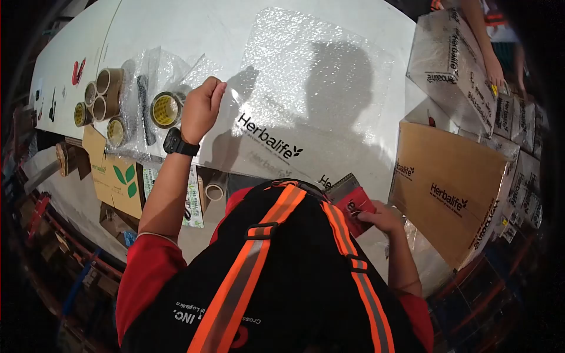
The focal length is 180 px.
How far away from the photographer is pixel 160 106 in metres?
0.395

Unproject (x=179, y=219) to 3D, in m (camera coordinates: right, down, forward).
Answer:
(-0.200, 0.083, 0.319)

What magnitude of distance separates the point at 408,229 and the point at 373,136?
0.729 m

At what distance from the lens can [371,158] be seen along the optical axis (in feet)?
1.753

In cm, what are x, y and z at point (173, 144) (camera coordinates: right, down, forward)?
(-17.4, -5.8, 26.0)

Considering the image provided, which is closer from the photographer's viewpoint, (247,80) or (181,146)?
(181,146)

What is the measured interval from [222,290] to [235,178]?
1.348 ft

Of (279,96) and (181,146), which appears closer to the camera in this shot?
(181,146)

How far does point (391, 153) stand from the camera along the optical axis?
1.760 feet

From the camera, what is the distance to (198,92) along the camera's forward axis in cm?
24.6

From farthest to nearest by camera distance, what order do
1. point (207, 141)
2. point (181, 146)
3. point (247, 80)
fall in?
point (207, 141), point (247, 80), point (181, 146)

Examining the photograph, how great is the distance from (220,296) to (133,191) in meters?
0.899

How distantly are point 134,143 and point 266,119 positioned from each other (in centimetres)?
42.9

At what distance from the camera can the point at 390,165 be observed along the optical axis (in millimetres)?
553

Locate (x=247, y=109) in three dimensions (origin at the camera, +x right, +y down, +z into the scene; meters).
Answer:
(-0.083, -0.187, 0.457)

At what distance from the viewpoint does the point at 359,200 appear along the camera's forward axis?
37.6cm

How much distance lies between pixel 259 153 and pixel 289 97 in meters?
0.182

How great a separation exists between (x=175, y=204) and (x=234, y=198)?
214 mm

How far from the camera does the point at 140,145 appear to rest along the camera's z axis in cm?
42.6

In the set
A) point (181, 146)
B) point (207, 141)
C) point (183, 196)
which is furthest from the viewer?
point (207, 141)

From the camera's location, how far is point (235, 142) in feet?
1.640

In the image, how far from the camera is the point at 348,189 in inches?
14.81

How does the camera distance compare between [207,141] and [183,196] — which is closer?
[183,196]
